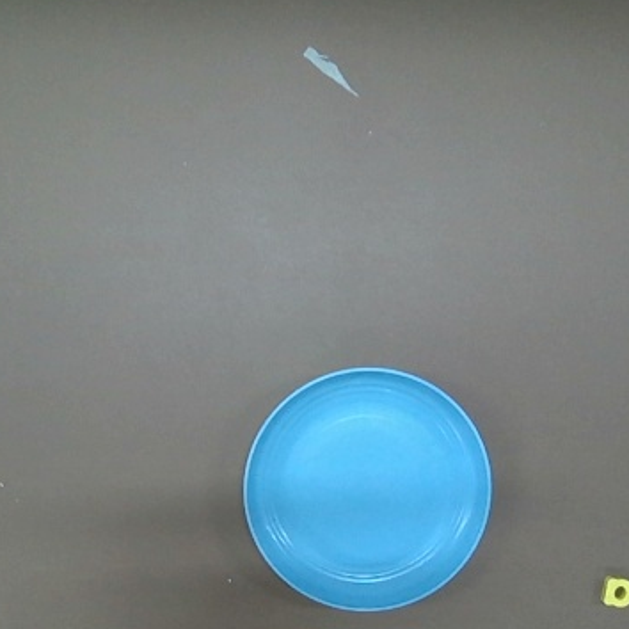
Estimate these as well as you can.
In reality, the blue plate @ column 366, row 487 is 0.20 meters wide.
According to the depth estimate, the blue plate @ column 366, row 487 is 0.57 meters from the camera.
